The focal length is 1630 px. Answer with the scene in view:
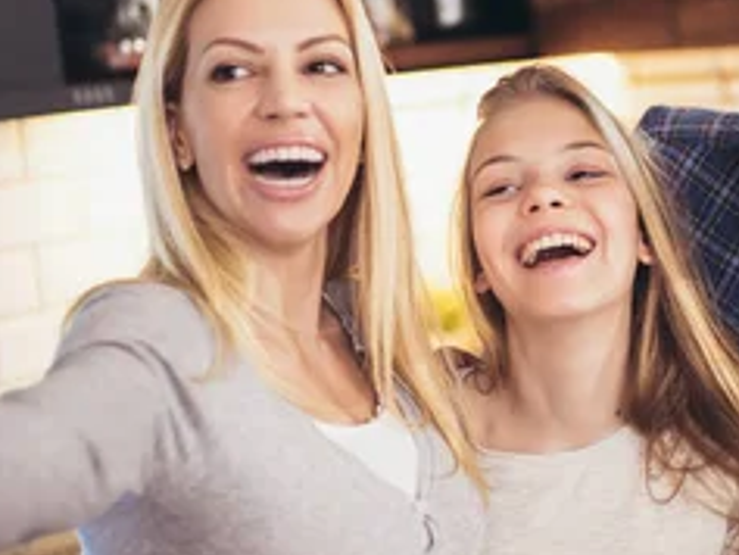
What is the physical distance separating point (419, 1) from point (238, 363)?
2060mm

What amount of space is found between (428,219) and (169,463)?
2278 millimetres

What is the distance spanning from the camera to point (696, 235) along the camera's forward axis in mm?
1886

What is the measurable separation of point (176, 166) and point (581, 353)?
42 centimetres

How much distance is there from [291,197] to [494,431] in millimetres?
323

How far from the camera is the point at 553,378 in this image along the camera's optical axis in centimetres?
156

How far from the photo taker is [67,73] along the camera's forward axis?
103 inches

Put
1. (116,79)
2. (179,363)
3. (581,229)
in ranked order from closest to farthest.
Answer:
1. (179,363)
2. (581,229)
3. (116,79)

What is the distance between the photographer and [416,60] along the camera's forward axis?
300 centimetres

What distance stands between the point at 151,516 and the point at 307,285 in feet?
1.09

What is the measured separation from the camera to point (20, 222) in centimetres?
265

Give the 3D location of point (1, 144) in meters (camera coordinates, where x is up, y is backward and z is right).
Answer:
(0.21, -2.61, -0.59)

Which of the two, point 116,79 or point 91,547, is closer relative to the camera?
point 91,547

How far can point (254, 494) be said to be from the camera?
1.24 meters

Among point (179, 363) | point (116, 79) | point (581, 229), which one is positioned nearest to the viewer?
point (179, 363)

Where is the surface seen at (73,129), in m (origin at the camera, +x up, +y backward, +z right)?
(0.25, -2.73, -0.49)

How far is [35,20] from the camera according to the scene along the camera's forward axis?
2348 millimetres

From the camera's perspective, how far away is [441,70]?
3.07 m

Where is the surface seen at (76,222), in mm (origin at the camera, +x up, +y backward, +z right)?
(91, -2736, -488)

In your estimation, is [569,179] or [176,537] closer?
[176,537]

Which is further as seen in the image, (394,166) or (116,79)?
(116,79)

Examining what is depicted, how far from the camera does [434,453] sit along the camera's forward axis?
143 cm

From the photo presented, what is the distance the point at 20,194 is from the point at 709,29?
4.56ft
